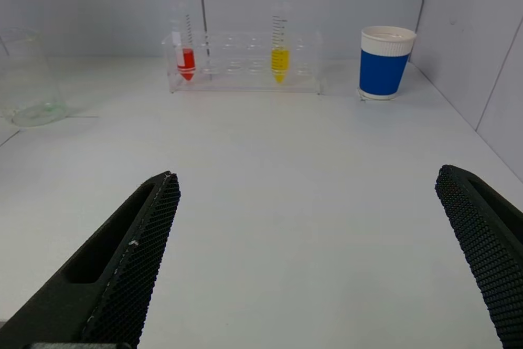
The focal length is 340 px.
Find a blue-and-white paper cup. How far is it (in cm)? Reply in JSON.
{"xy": [387, 41], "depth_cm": 46.0}
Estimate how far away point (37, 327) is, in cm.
6.6
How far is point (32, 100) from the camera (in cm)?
43.2
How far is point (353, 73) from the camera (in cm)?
61.6
